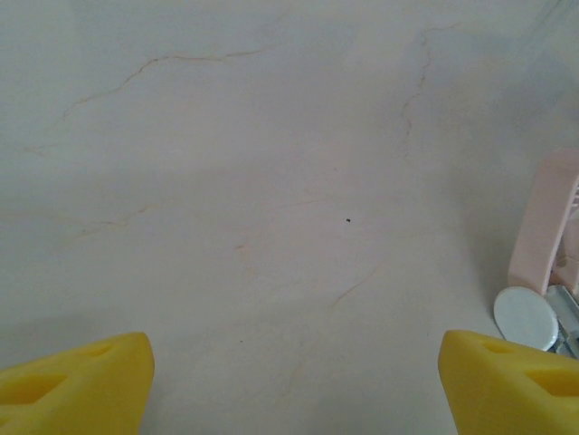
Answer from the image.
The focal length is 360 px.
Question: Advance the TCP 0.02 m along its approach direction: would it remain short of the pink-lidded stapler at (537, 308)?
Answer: yes

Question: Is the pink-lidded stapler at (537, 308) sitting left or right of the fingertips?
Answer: right

